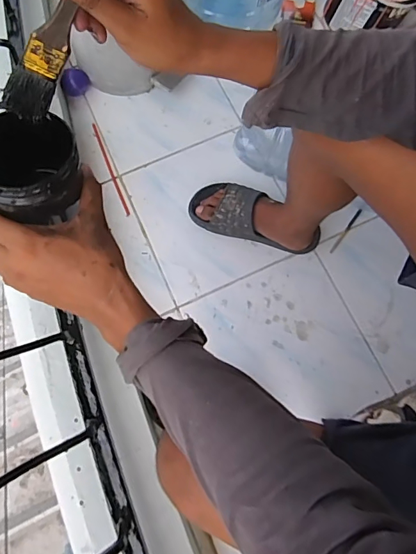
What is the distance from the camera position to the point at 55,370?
0.738 meters

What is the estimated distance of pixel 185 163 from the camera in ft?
2.995

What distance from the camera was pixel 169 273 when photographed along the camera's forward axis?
885 mm

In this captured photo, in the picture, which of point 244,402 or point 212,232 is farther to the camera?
point 212,232

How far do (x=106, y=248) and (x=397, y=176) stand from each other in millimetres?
295

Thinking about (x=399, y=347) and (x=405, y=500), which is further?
(x=399, y=347)

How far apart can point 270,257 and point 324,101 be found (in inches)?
21.60

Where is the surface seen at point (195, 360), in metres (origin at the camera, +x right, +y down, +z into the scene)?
(-0.012, 0.056, 0.348)

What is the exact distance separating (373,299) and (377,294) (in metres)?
0.014

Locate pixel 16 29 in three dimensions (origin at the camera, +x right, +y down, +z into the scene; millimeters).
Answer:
(-393, -512, 762)

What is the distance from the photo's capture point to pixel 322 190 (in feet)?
1.854

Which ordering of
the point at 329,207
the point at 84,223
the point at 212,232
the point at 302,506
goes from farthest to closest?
the point at 212,232 → the point at 329,207 → the point at 84,223 → the point at 302,506

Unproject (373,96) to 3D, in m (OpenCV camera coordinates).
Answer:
(0.137, -0.155, 0.358)

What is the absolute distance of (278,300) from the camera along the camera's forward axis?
900mm

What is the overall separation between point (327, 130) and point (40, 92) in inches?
10.28

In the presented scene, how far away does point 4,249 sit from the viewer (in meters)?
0.337

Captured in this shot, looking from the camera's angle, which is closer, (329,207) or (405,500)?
(405,500)

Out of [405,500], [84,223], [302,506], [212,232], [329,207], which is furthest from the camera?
[212,232]

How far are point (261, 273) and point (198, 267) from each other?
125 millimetres

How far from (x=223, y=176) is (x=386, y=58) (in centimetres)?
58.4

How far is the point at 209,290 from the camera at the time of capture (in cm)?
89.0

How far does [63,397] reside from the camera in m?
0.736

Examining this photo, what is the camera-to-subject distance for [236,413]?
337mm
